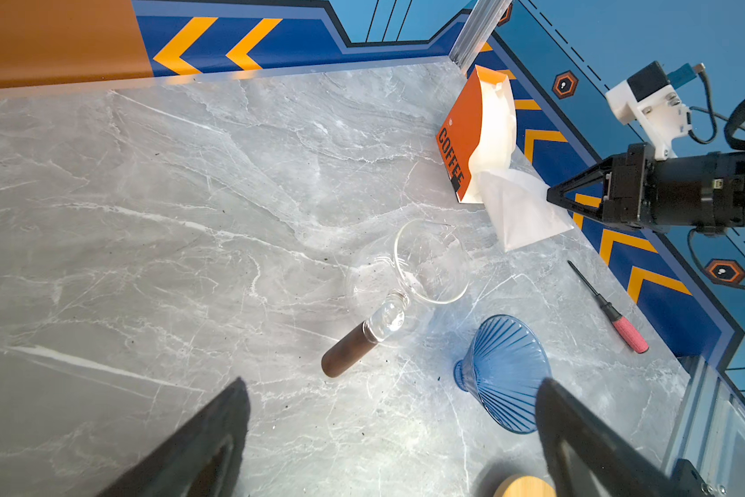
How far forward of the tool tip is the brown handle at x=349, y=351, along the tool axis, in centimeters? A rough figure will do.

11 cm ahead.

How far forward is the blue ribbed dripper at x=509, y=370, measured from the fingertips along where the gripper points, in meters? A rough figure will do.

0.15 m.

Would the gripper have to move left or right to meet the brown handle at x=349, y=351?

Left, as far as I can tell.

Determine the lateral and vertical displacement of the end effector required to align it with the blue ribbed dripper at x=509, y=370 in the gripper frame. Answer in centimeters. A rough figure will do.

The gripper should go 12 cm to the right and 17 cm down.

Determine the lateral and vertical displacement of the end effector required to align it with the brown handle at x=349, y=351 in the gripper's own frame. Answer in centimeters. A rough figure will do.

The in-plane displacement from the gripper axis to the brown handle at x=349, y=351 amounts to 3 cm to the left and 11 cm down.

